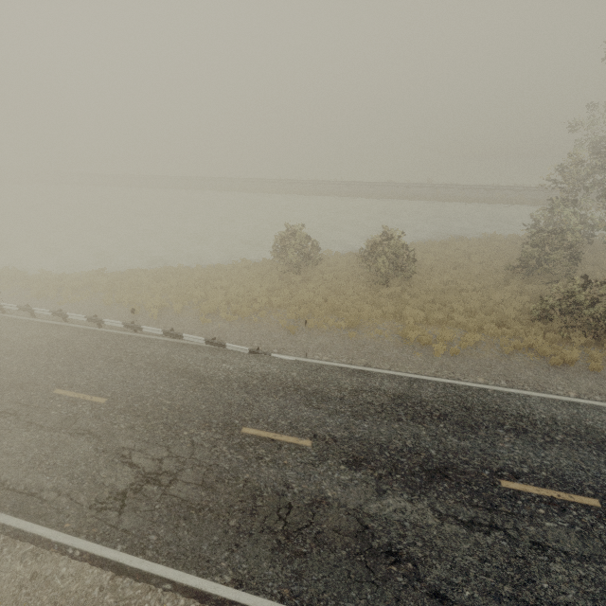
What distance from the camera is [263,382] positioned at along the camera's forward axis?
37.1 feet

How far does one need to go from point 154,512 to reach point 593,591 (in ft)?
32.6

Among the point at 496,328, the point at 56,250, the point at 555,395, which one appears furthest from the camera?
the point at 56,250

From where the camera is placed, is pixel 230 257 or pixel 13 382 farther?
pixel 230 257

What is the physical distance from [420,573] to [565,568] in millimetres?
3142

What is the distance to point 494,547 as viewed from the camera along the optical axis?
272 inches

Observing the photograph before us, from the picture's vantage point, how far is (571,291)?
1344 cm

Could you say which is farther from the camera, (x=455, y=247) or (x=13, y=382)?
(x=455, y=247)

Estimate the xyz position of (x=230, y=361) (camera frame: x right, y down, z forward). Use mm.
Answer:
(-2949, 2371, 12336)

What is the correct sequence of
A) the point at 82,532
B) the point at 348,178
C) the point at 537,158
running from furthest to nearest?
1. the point at 537,158
2. the point at 348,178
3. the point at 82,532

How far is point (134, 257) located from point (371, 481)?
887 inches

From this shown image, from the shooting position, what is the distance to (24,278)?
63.2ft

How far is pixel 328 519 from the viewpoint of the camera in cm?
748

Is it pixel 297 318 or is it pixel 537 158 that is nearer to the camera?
pixel 297 318

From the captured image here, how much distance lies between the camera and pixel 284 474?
27.5 feet

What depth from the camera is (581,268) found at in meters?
18.5

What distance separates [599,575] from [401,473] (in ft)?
13.9

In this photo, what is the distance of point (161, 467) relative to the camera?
8672 millimetres

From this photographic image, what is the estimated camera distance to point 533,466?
842cm
